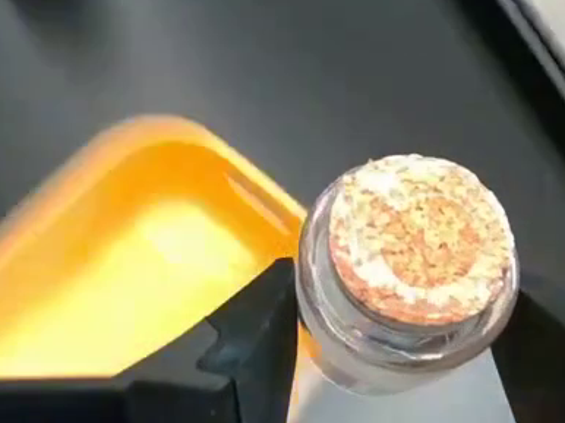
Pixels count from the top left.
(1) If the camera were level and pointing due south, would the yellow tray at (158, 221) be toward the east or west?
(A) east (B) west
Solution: A
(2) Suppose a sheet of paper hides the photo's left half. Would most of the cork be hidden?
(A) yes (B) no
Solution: B
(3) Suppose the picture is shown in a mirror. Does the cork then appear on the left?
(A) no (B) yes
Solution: B
